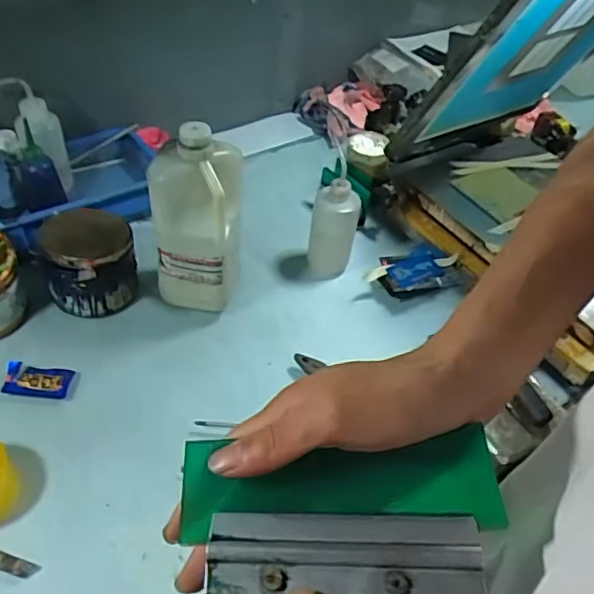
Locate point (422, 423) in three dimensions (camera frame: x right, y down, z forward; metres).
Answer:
(0.060, 0.060, 0.277)

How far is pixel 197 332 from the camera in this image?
90.2 centimetres

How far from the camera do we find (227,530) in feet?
0.890

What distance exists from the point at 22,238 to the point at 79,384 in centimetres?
28.3

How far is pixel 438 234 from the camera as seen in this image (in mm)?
1033

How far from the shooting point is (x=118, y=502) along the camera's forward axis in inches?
28.18

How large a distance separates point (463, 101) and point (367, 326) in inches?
15.78

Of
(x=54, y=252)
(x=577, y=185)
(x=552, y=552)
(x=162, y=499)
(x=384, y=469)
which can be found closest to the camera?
(x=552, y=552)

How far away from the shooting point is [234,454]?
11.12 inches

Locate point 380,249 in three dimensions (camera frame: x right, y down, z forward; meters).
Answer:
(0.155, -0.088, 1.085)

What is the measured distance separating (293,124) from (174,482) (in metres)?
0.953

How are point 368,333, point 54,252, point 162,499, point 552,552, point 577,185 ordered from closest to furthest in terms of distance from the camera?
point 552,552 < point 577,185 < point 162,499 < point 54,252 < point 368,333

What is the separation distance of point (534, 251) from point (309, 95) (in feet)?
3.690

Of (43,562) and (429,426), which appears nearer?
(429,426)

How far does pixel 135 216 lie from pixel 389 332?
1.660 ft

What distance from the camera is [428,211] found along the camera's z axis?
3.478 ft

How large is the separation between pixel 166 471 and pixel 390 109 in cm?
76.2

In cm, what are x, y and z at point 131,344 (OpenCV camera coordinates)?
(-25.0, 7.2, 88.0)

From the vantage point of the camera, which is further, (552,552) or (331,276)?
(331,276)

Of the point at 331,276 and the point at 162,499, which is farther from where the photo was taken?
the point at 331,276

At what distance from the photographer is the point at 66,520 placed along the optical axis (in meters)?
0.694

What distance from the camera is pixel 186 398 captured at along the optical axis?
0.819m

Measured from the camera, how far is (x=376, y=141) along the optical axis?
3.736 ft
